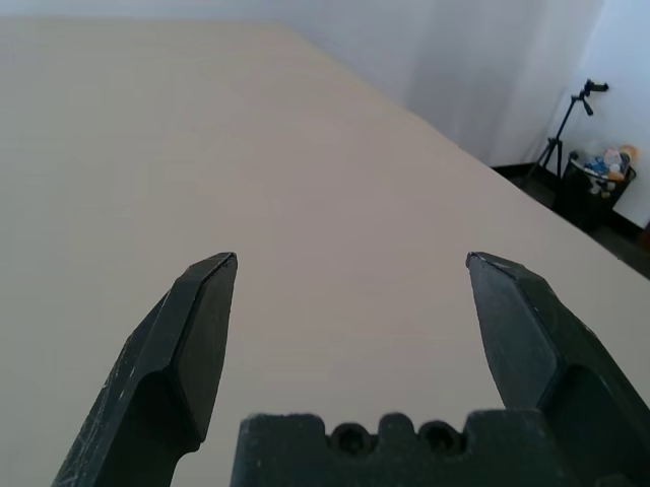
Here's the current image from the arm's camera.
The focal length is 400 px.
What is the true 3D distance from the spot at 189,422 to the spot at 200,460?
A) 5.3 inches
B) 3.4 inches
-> B
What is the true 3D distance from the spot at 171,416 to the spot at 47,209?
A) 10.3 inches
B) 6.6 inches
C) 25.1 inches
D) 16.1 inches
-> A
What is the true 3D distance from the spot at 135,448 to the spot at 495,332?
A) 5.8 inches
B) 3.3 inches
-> B
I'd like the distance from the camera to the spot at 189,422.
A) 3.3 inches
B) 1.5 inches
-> A
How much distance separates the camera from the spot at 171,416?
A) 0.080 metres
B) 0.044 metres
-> A
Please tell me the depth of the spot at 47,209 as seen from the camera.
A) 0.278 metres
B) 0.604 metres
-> A
